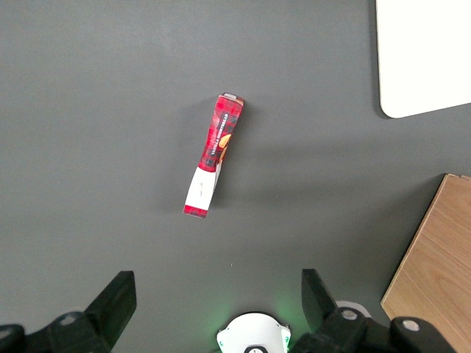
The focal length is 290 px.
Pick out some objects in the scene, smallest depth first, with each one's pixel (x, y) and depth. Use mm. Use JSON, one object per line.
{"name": "red plaid snack box", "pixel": [228, 108], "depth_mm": 442}
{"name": "white panel", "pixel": [425, 49], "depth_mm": 502}

